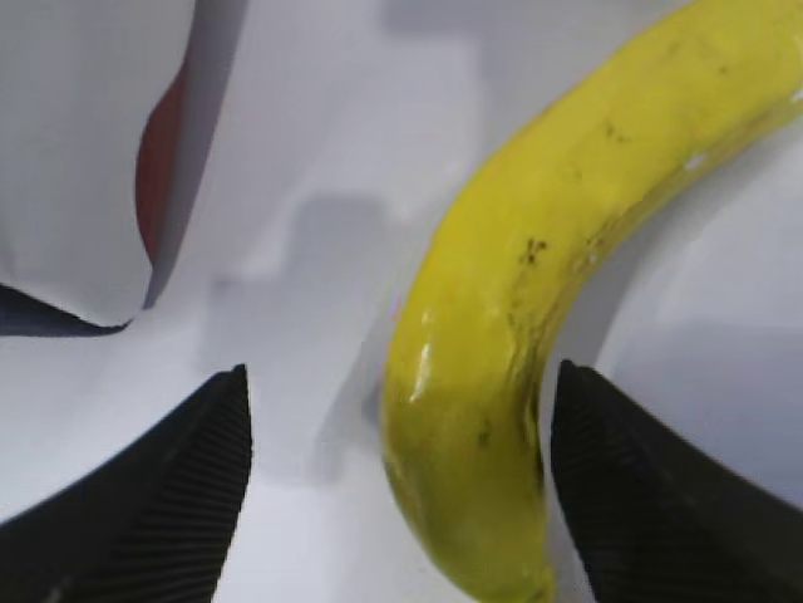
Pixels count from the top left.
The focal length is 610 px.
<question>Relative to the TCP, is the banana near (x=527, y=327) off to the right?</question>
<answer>Yes</answer>
